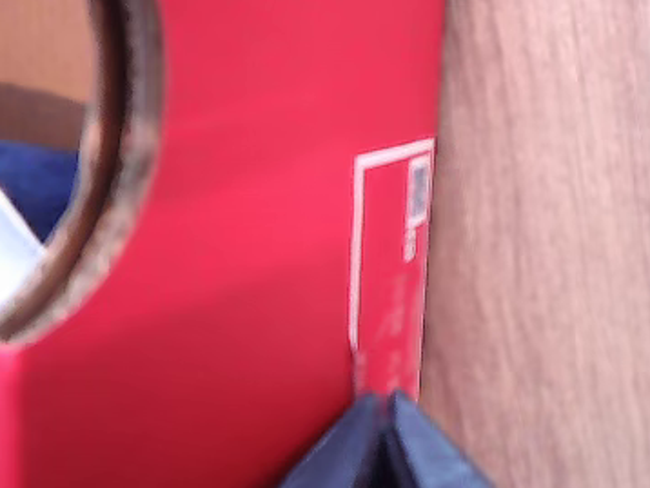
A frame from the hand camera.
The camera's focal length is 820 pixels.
* **distance camera to the spot at column 552, row 356 (millimetres):** 159
* **the spot at column 28, row 390 z distance from camera (millimetres):** 63
* **camera range to the spot at column 623, row 204 (millimetres):** 149
* **the spot at column 249, row 405 z distance from camera (millimetres):** 95
* **the spot at column 578, row 138 camera depth (millimetres):** 151
* **the spot at column 269, row 28 distance to camera (millimetres):** 88
* **the spot at column 249, row 405 to the spot at column 552, row 356 dist (millimetres):** 83
* **the spot at column 255, row 225 z-depth (millimetres):** 91
